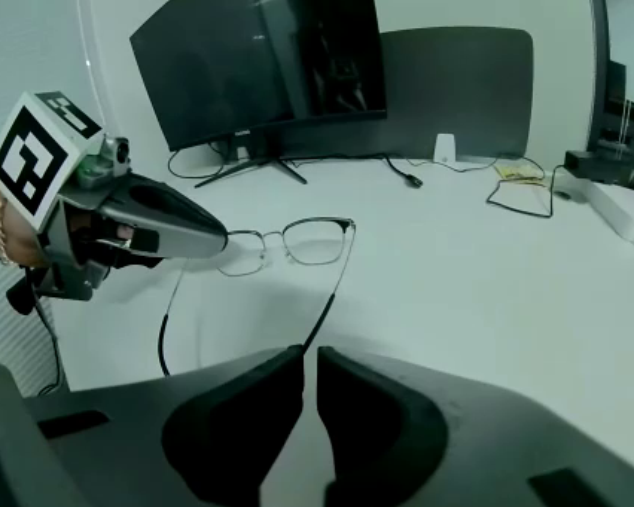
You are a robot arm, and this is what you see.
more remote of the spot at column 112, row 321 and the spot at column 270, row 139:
spot at column 270, row 139
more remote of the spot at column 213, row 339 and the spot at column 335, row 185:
spot at column 335, row 185
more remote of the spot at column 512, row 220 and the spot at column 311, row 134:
spot at column 311, row 134
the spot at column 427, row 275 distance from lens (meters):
0.192
